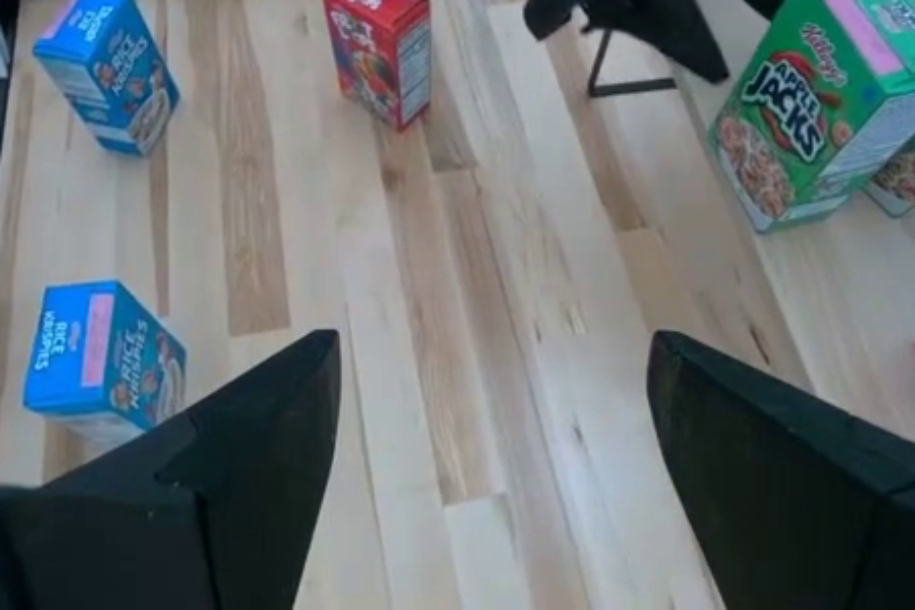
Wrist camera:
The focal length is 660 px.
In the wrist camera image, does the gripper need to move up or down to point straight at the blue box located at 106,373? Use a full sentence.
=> In the gripper's camera frame, the direction toward the blue box located at 106,373 is down.
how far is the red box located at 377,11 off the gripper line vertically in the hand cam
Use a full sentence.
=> On the wrist cam picture, the red box located at 377,11 is away from where the fingers aim, vertically, by 5.0 cm up.
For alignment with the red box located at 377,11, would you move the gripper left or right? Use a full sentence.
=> To center on the red box located at 377,11, the arm must translate left.
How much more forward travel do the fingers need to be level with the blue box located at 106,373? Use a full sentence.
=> Ignoring sideways offset, the blue box located at 106,373 is ahead of the fingertips along the tool axis by 21.9 cm.
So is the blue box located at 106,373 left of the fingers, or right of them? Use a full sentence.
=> To line up with the blue box located at 106,373, the gripper must shift left.
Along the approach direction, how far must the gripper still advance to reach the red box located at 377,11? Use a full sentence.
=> Measured along the approach axis, the fingertips are short of the red box located at 377,11 by 41.9 cm.
